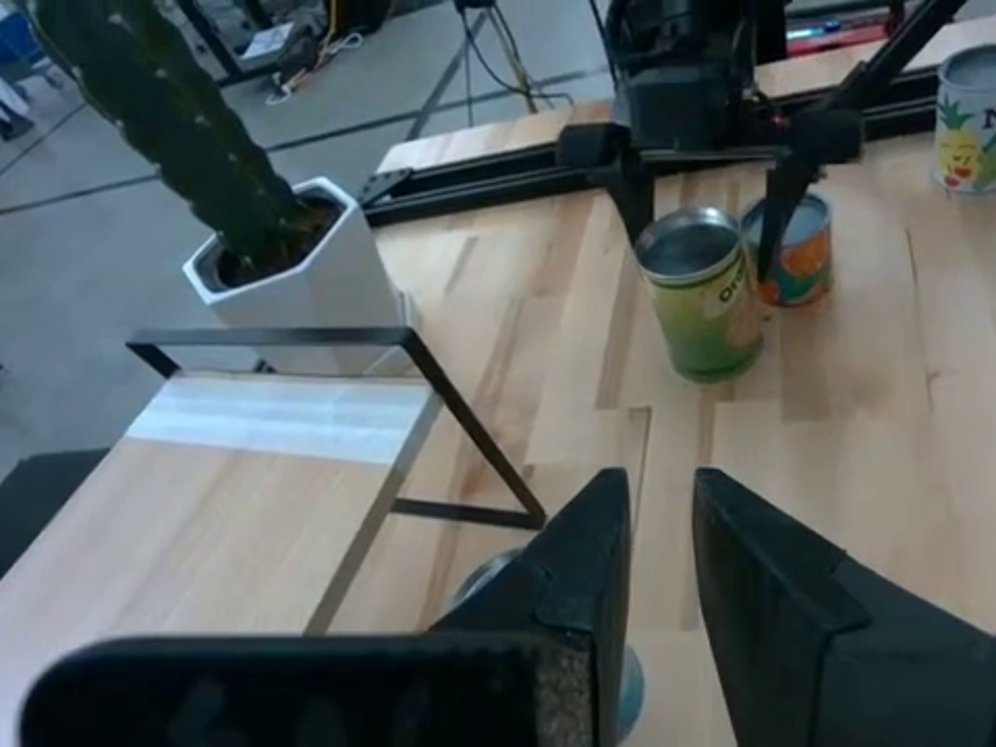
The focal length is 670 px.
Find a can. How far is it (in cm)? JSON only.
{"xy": [687, 247], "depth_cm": 41.6}
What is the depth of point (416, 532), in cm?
45.7
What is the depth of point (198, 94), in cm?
40.9
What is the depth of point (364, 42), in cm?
416.0
